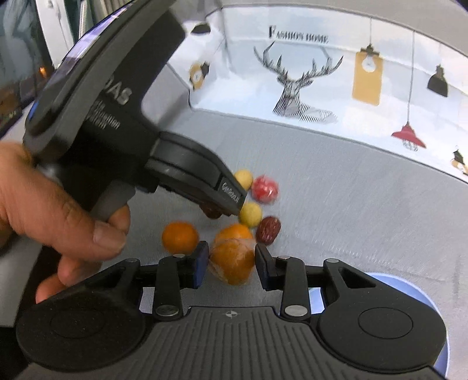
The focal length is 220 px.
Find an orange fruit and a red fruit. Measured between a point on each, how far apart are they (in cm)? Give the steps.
Orange fruit: at (179, 238), depth: about 21.0 cm
Red fruit: at (265, 191), depth: about 24.8 cm
Offset across the image: about 10.1 cm
Depth offset = 24.8 - 21.0 = 3.8 cm
Straight-line distance = sqrt(offset across the image^2 + depth offset^2) = sqrt(10.1^2 + 3.8^2) = 10.8 cm
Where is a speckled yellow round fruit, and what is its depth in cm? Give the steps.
Pixel: (246, 177)
Edges: (239, 170), (251, 185)
Apparent size = sqrt((251 - 239)^2 + (185 - 170)^2) = 19 px
Actual size: about 2.3 cm
Distance = focal length * actual size / apparent size = 220 * 2.3 / 19 = 26.6 cm
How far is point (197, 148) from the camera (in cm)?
9.7
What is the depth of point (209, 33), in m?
0.410
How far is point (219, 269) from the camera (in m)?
0.137
